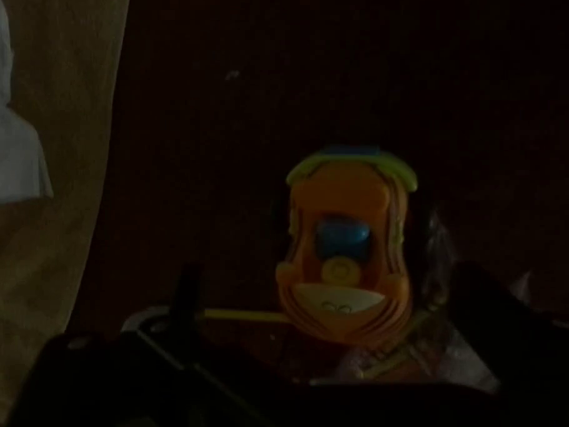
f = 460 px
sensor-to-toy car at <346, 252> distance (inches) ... 9.5
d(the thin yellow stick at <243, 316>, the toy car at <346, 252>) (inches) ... 4.7
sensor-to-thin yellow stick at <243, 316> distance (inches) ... 12.9
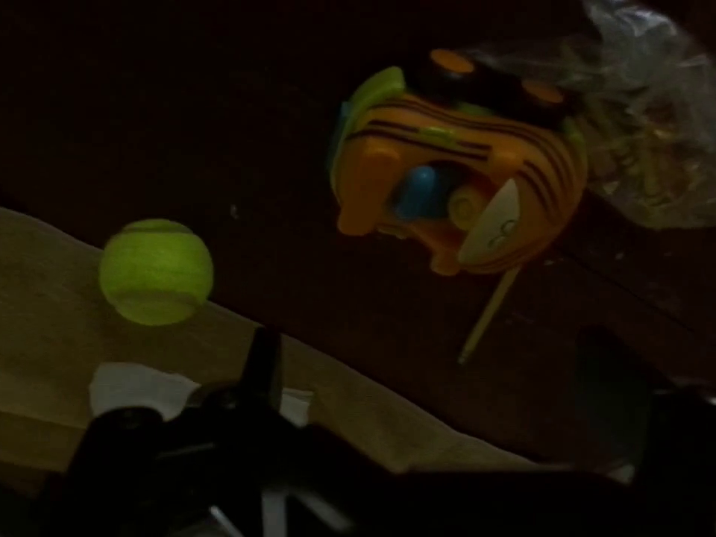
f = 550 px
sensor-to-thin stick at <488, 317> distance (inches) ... 14.6
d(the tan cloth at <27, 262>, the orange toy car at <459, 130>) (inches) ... 11.3
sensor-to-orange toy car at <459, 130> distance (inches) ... 9.1
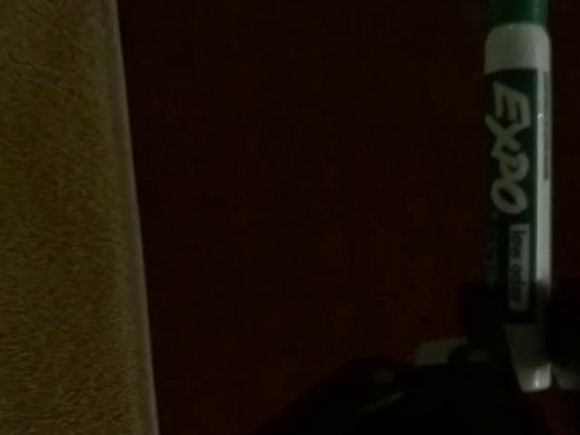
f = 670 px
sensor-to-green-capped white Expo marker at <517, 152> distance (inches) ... 6.1
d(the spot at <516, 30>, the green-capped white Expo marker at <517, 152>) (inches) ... 1.1
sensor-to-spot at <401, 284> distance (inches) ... 8.9
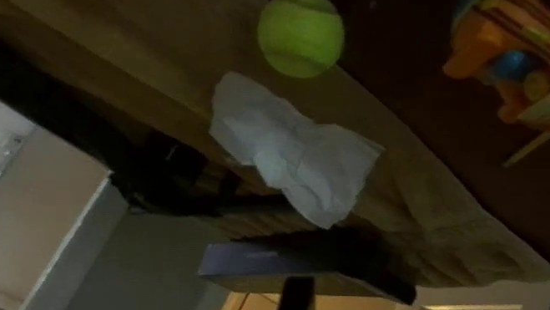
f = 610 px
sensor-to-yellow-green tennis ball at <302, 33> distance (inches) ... 17.3
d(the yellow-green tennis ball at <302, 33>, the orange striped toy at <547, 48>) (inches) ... 6.6
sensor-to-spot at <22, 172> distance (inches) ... 114.6
